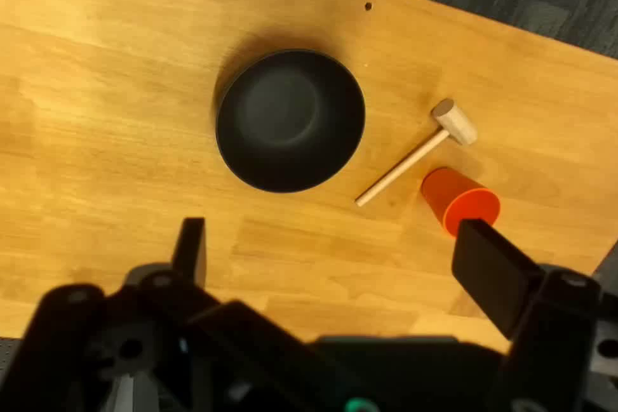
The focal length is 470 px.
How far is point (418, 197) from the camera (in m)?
0.670
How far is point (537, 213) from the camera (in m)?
0.712
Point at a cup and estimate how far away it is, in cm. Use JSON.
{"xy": [449, 191], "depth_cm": 61.8}
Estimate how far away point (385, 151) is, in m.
0.629
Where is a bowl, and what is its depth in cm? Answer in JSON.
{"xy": [289, 167], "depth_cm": 59.8}
